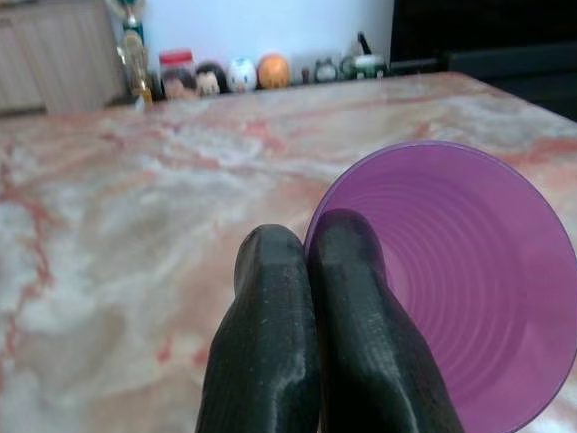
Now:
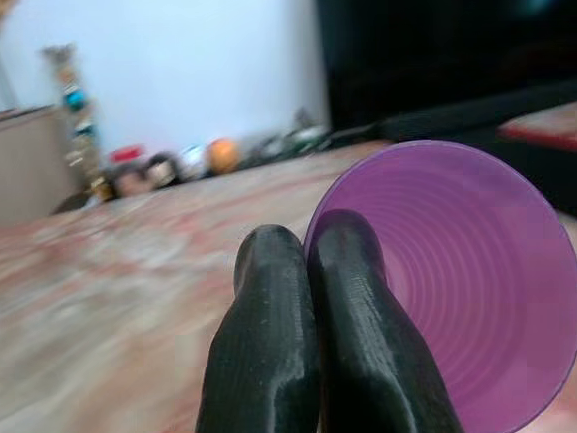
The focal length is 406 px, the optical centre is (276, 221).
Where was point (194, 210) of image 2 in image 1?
[264, 117]
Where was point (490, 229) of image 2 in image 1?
moved
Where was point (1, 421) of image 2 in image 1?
[109, 283]
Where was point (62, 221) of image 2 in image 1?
[121, 115]
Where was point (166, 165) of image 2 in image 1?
[214, 74]
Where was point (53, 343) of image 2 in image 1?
[143, 222]
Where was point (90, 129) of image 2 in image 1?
[139, 27]
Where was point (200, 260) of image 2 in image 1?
[282, 164]
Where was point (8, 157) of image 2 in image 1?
[62, 43]
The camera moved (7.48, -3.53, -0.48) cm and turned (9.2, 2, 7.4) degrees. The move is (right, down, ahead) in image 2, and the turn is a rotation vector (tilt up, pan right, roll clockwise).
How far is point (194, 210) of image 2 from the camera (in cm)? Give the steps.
Match in image 1: (264, 117)
Lens distortion: small
Without the rotation = (264, 117) rotated by (-9.2, -2, -7.4) degrees = (241, 187)
Disparity in x = 241 - 194 = 47 px
Pixels from centre = 241 - 276 = -35 px
Depth = (focal length * move right - pixels from centre * move ahead) / disparity = (406 * 7.48 - (-35) * (-0.48)) / 47 = (3036.88 - 16.8) / 47 = 3020.08 / 47 = 64.3 cm
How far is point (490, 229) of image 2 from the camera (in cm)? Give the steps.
Match in image 1: it moved, so can't triangulate
Depth ≈ 12.3 cm
